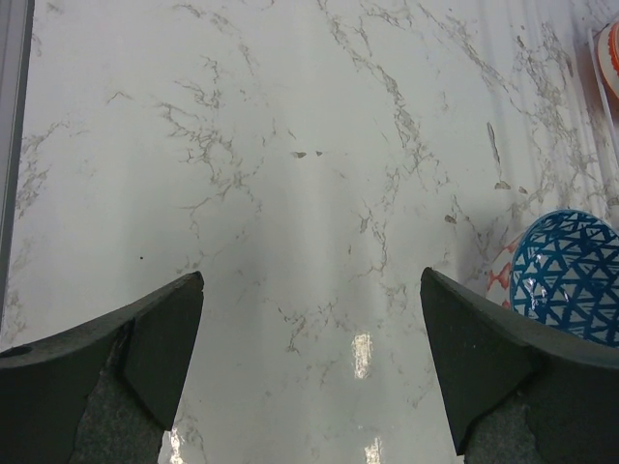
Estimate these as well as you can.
Q1. Work out how far pixel (299, 419) is from the camera's viewpoint. Give it in millimetres.
A1. ~235 mm

Q2. Work out how far the blue bowl near (566, 275) is from the camera's viewpoint. Give it in millimetres.
A2. ~281 mm

Q3. Work out how far pixel (35, 148) is from the camera's viewpoint. Give it in millimetres.
A3. ~227 mm

Q4. Work out how far pixel (132, 220) is from the camera's viewpoint. Give it in millimetres.
A4. ~233 mm

Q5. Work out how far pixel (262, 165) is from the camera's viewpoint. Give it in millimetres.
A5. ~262 mm

Q6. Work out how far pixel (331, 266) is from the camera's viewpoint. Give it in millimetres.
A6. ~260 mm

Q7. How far back from the lens is pixel (80, 129), in millimetres?
A7. ~236 mm

Q8. Pixel (208, 66) is how far from the camera, in millimetres?
A8. ~267 mm

